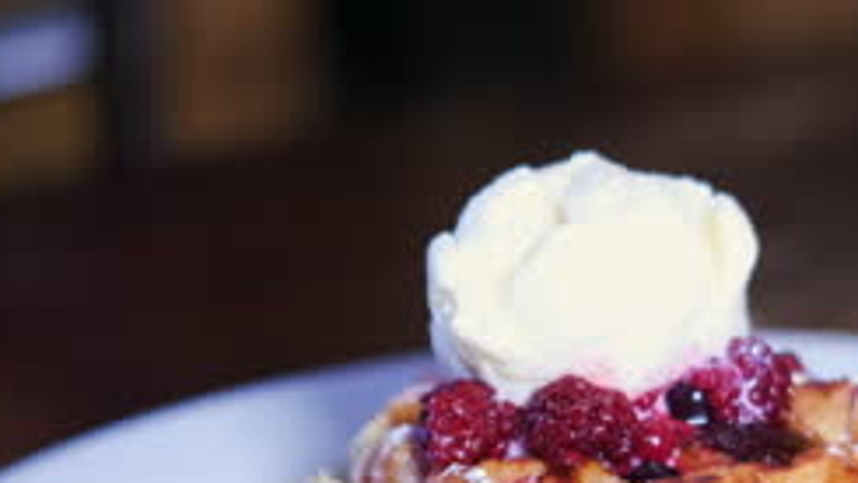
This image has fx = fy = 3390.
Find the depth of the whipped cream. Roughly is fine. 614 mm.
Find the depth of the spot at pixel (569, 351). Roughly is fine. 618 mm.
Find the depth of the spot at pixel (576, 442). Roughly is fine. 610 mm.
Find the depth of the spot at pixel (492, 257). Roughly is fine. 622 mm.
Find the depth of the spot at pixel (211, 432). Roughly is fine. 723 mm.
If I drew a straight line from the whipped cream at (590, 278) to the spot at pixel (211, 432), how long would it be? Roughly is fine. 137 mm.
